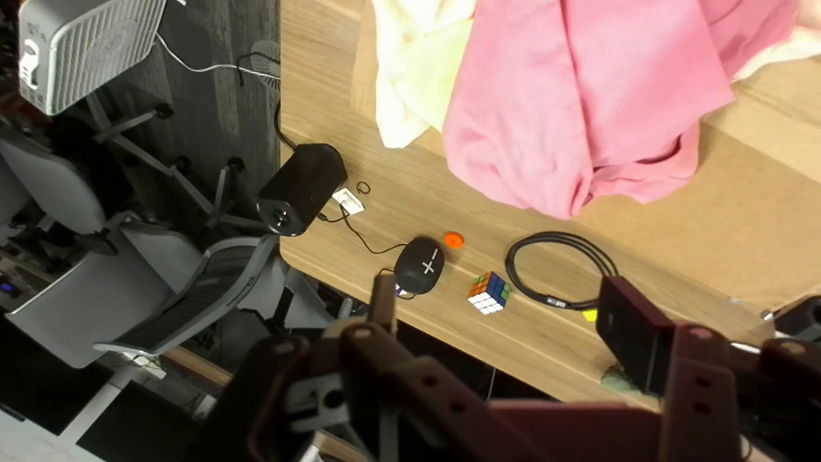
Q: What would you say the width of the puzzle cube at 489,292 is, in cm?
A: About 8.2 cm, judging by the image.
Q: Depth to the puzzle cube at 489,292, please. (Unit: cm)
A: 98.6 cm from the camera.
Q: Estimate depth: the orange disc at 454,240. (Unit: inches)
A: Close to 38.4 in.
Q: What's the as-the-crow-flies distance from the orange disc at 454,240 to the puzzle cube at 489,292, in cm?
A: My estimate is 13.3 cm.
